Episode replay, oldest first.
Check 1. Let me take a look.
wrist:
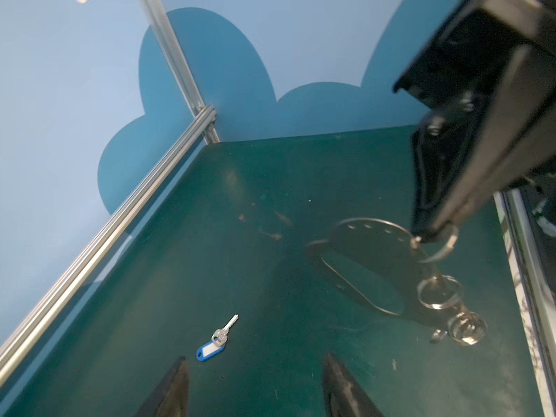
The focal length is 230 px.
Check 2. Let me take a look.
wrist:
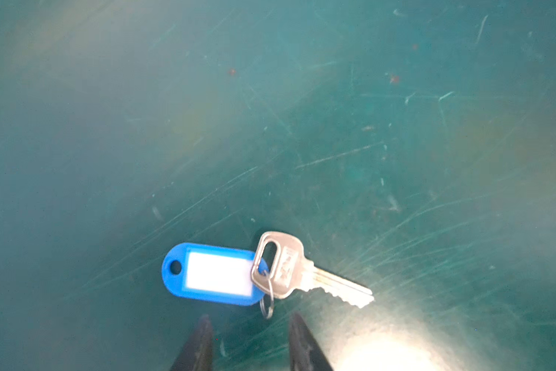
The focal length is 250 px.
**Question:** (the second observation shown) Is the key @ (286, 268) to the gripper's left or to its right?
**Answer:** right

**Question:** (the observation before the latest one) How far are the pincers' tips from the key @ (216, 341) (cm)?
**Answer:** 29.9

